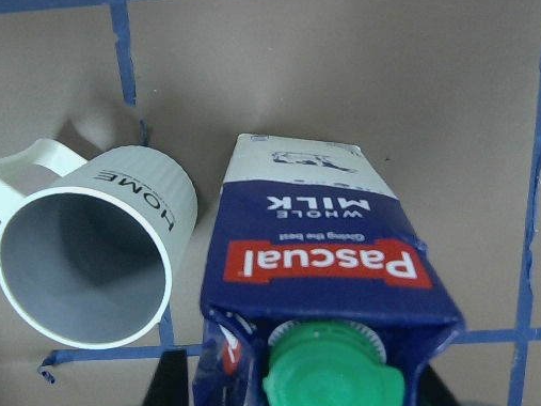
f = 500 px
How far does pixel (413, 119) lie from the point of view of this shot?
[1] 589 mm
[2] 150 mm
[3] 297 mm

3

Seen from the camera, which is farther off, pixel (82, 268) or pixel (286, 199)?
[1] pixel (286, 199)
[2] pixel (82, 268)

2

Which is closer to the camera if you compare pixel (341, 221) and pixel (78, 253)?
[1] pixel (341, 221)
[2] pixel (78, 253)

1

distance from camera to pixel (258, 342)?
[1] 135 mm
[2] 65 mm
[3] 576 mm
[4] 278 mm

1

